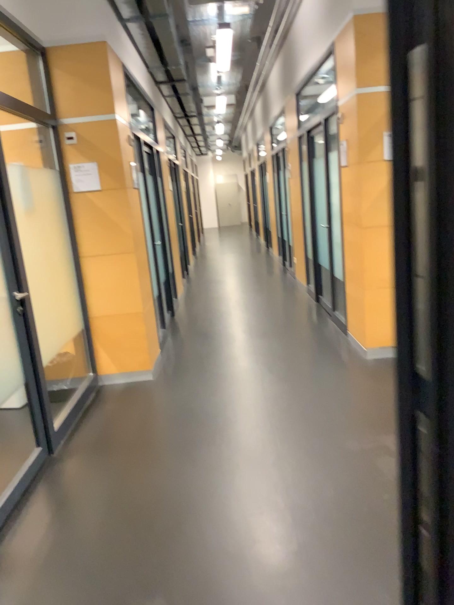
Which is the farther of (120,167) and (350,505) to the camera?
(120,167)

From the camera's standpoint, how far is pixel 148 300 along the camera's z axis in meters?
4.08

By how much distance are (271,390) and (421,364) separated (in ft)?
10.8

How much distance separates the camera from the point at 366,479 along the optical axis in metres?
2.51

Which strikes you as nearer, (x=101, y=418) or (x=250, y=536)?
(x=250, y=536)

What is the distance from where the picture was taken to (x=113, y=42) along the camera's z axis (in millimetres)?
3871

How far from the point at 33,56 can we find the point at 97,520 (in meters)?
3.03

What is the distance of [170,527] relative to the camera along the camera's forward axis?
2287 millimetres

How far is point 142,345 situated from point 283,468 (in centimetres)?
182

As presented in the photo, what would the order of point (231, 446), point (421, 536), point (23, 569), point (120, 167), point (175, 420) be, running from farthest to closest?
point (120, 167) > point (175, 420) > point (231, 446) > point (23, 569) > point (421, 536)

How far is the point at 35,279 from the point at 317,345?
2.55 meters

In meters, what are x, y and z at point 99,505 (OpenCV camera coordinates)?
(-0.63, 1.04, 2.49)

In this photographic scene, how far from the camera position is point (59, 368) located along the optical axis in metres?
4.14

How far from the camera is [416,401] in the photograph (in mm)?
560

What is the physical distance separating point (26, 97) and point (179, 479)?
2935 mm

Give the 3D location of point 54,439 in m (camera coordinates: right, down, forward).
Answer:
(-1.07, 0.90, 3.12)

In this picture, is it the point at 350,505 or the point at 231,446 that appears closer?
the point at 350,505

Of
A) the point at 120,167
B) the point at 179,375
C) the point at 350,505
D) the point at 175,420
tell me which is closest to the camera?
the point at 350,505

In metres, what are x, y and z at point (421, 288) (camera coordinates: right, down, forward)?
(0.21, -0.01, 0.54)

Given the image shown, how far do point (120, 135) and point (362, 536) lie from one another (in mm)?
3191

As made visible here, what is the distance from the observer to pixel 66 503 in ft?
8.32

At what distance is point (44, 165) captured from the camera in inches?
151

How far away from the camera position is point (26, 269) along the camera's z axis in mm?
3863
